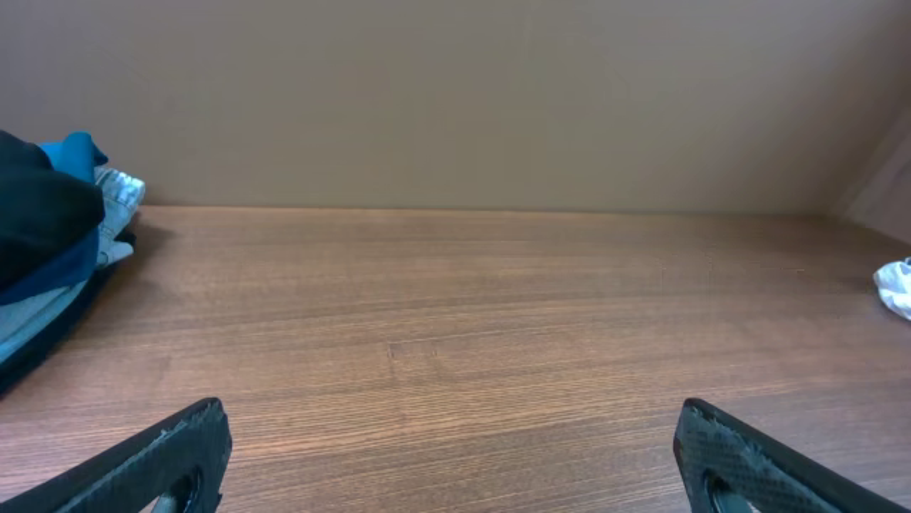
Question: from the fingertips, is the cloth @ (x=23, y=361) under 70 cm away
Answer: Yep.

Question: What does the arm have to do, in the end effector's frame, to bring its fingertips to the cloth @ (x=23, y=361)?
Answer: Left 29.8 cm, down 12.9 cm and forward 17.9 cm.

